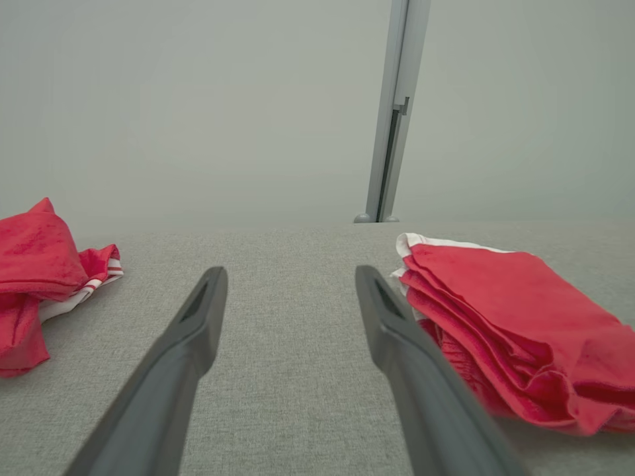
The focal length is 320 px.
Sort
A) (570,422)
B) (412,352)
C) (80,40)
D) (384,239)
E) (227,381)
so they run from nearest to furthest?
1. (412,352)
2. (570,422)
3. (227,381)
4. (384,239)
5. (80,40)

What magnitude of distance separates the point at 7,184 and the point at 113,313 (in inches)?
26.17

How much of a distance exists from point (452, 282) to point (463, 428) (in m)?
0.187

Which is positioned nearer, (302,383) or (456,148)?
(302,383)

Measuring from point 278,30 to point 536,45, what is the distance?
0.496 m

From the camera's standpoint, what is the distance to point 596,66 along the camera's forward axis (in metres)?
0.668

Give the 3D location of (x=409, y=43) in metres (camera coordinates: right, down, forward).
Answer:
(0.173, -0.368, 0.629)

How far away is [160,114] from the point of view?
641mm

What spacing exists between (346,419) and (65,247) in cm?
26.2

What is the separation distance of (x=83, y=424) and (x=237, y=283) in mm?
165

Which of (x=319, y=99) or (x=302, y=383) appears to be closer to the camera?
(x=302, y=383)

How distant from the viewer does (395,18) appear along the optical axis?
613 mm

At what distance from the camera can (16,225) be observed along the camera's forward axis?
0.245 m

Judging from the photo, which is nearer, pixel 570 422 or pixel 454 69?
pixel 570 422

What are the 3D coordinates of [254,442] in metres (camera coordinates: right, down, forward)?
(-0.037, 0.123, 0.185)

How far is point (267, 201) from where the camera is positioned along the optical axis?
2.482 ft

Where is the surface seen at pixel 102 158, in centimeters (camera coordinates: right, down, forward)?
(-46.1, -17.0, 66.8)

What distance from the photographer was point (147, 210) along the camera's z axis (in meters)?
0.735

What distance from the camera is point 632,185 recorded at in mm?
809

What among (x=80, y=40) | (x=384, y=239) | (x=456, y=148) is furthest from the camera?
(x=456, y=148)

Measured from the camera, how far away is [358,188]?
76.9 centimetres

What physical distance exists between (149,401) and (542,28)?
2.774ft

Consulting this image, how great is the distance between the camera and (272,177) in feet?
2.399
